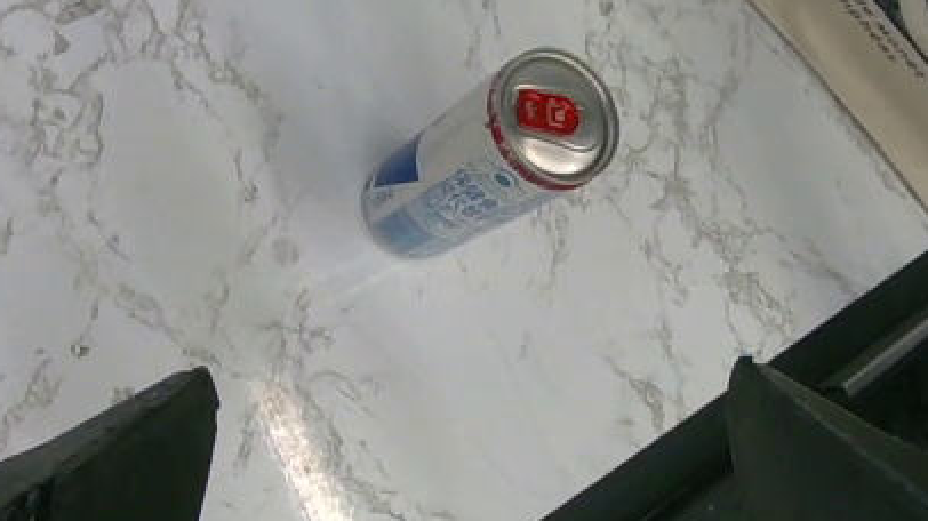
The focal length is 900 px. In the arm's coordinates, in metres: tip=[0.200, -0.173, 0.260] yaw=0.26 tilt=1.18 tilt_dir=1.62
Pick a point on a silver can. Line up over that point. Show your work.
Silver can: at (499, 151)
Where the gripper would land: (193, 457)
Offset right in the picture ≈ 0.074 m
Offset up in the picture ≈ 0.100 m
Picture right, in the arm's axes = (cos(yaw), sin(yaw)) = (cos(0.26), sin(0.26)) = (0.966, 0.257)
Picture up, in the arm's axes = (-sin(yaw), cos(yaw)) = (-0.257, 0.966)
Move = offset right × picture right + offset up × picture up = 0.074 × (0.966, 0.257) + 0.100 × (-0.257, 0.966) = (0.046, 0.116) m
New position = tip + move = (0.200, -0.173) + (0.046, 0.116) = (0.246, -0.057) m
Length of the move = √(0.046² + 0.116²) = 0.125 m
Lined up before moving (within 0.02 m)? 0.125 ≥ 0.02, so no
